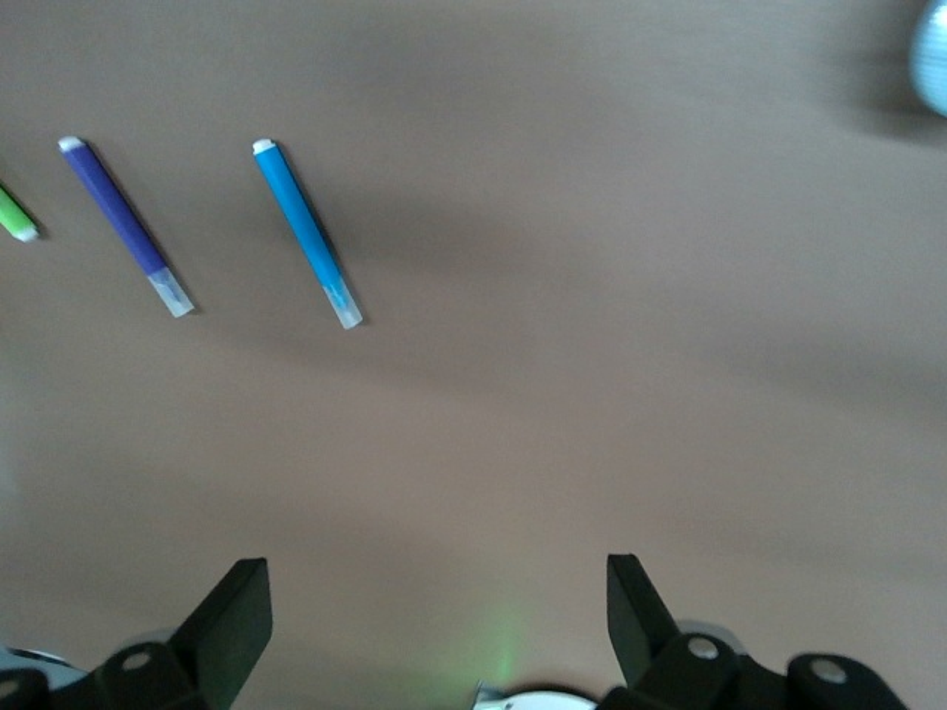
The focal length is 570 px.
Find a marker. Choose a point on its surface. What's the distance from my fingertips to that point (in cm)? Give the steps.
Where the fingertips would meet: pixel (439, 565), depth ≈ 16.4 cm
Marker: pixel (268, 154), depth ≈ 34.9 cm
Ahead = object depth − fingertip depth = 34.9 − 16.4 = 18.5 cm
Right of the fingertips ≈ -11.7 cm
Down from the fingertips ≈ -18.4 cm
Distance = √(ahead² + right² + down²) = √(18.5² + (-11.7)² + (-18.4)²) = 28.6 cm
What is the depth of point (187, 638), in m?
0.114
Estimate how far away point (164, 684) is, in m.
0.096
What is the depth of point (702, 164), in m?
0.323
